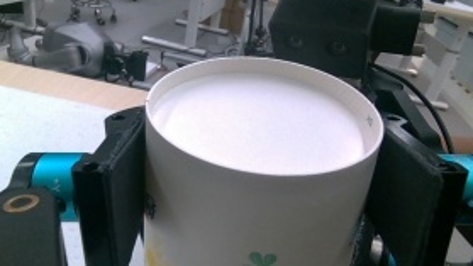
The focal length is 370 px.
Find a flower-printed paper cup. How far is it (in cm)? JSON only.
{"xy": [265, 131], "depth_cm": 8.8}
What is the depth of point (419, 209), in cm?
7.7
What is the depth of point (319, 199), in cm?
7.5
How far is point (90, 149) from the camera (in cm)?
38.1
